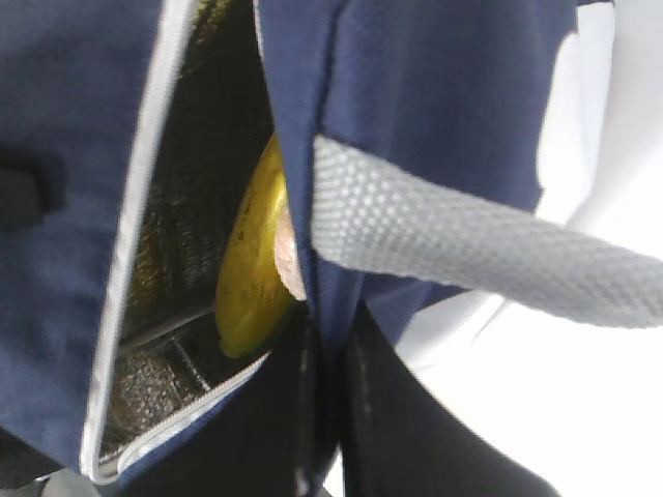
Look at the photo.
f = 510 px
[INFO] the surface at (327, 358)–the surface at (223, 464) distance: 4.0 cm
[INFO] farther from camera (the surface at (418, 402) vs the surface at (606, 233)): the surface at (606, 233)
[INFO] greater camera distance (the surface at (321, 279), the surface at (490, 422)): the surface at (490, 422)
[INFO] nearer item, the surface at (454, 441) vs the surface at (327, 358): the surface at (454, 441)
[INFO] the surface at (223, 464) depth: 6.2 cm
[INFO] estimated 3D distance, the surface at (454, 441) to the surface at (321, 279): 4.3 cm
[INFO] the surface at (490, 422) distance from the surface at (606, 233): 12.3 cm
